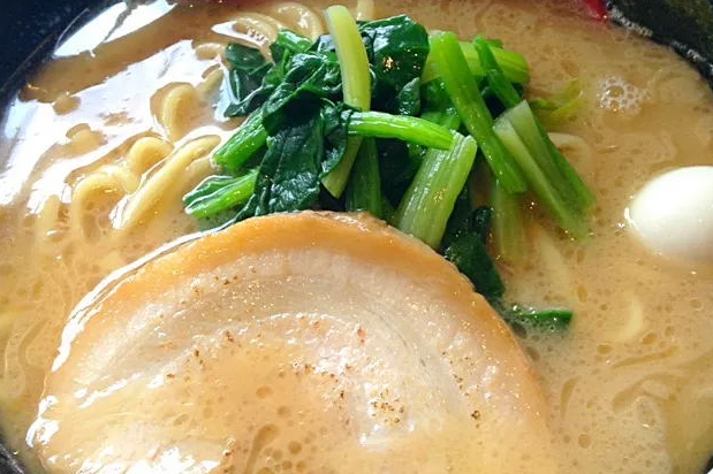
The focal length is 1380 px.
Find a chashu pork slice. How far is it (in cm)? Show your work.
Position in the image: (301, 396)
Endpoints: (57, 364), (545, 433)
Size in the image = √((545 - 57)² + (433 - 364)²) = 493 px
Actual size ≈ 9.4 cm
Distance from the camera = focal length × actual size / size in the image = 1380 × 9.4 / 493 = 26.3 cm
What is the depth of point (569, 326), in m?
0.278
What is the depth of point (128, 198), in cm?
30.2
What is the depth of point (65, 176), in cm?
30.8
